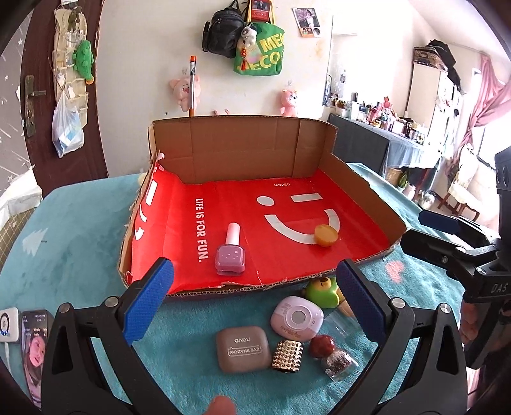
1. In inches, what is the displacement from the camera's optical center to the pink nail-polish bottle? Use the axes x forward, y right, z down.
[8.7, -1.1, 2.6]
